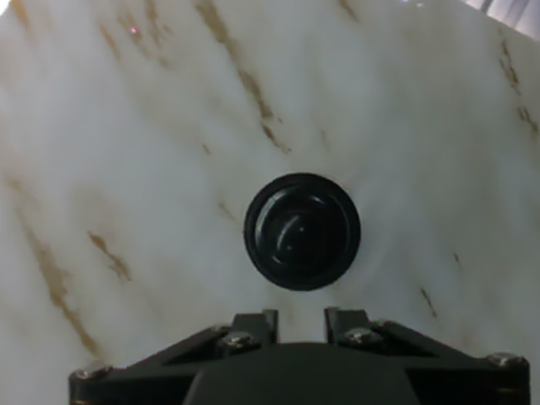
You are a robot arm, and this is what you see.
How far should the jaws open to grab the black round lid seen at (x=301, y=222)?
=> 6.2 cm
